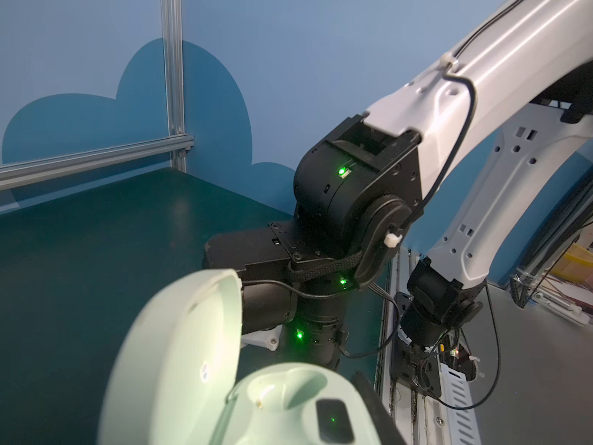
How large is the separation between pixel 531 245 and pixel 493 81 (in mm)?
607

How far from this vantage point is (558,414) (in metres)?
0.374

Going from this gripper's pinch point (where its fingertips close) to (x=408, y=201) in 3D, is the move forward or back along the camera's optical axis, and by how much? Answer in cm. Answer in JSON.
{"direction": "forward", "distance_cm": 10.0}

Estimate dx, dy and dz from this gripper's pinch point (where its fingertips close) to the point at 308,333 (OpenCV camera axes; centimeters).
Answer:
(1.4, 3.0, 12.0)

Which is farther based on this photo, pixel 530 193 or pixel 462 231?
pixel 462 231

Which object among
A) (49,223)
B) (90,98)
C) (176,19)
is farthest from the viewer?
(176,19)

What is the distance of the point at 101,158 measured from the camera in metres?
0.563

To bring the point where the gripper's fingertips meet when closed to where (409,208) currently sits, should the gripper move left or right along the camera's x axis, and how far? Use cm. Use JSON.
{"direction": "right", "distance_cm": 8.1}

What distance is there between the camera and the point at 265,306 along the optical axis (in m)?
0.173

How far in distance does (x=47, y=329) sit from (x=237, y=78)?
631mm

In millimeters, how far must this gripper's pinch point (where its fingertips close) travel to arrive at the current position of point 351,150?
150

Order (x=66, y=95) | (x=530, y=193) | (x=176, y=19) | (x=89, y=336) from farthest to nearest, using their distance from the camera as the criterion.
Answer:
(x=176, y=19), (x=66, y=95), (x=89, y=336), (x=530, y=193)

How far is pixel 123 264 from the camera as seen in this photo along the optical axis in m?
0.421

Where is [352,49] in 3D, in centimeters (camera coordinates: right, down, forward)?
(12.0, -34.9, 58.8)

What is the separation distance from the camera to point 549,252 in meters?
0.578

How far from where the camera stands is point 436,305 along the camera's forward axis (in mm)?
356

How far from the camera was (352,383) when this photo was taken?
77mm

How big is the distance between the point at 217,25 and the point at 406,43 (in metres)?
0.444

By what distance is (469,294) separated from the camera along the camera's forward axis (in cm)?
34.1

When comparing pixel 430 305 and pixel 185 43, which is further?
pixel 185 43

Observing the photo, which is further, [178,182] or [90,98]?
[178,182]

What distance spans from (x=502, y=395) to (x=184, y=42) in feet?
3.203

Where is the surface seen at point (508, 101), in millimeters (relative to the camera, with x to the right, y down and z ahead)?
(160, -84, 204)

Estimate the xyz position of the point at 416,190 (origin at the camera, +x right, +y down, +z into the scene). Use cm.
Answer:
(8.7, -2.0, 18.7)

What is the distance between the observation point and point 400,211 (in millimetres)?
170

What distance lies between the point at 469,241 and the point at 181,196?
632 mm

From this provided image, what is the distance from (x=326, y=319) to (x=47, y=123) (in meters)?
0.650
